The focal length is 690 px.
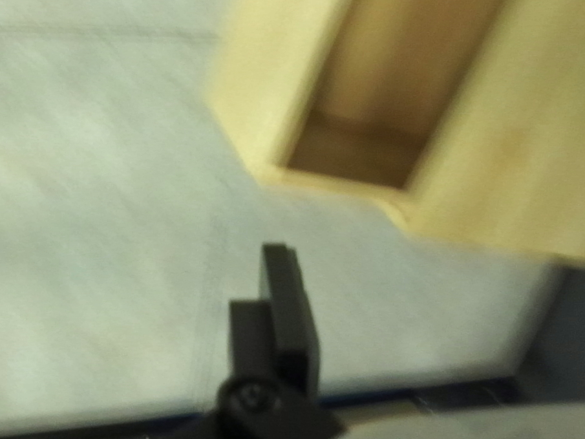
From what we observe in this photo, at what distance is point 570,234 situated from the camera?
0.31 m

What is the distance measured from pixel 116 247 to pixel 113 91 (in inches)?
4.41

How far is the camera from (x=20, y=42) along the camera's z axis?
347 mm

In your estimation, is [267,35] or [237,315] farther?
[267,35]

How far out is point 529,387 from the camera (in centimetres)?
67.6

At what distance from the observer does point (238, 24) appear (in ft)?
0.96

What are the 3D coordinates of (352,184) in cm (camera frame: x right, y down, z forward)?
(2.3, -1.4, 27.9)

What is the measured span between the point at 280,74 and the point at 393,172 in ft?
0.24

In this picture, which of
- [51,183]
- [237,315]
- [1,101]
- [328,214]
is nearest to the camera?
[237,315]

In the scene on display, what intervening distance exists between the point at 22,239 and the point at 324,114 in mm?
211

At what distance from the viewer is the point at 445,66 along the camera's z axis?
13.19 inches

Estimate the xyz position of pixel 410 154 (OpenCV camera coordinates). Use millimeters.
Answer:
(54, -30, 334)

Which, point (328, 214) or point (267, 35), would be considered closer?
point (267, 35)

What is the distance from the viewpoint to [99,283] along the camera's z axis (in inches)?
18.02

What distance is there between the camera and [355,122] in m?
0.34

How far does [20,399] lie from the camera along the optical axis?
0.49m

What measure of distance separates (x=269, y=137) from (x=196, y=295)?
262 mm

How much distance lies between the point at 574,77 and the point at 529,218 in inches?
2.38

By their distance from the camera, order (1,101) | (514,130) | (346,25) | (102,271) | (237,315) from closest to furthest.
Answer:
(237,315) < (514,130) < (346,25) < (1,101) < (102,271)

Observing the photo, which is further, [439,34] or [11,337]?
[11,337]

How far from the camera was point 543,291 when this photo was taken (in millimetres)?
641

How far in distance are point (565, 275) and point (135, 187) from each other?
0.40m

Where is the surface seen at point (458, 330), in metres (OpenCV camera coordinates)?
(0.145, 0.099, 0.632)
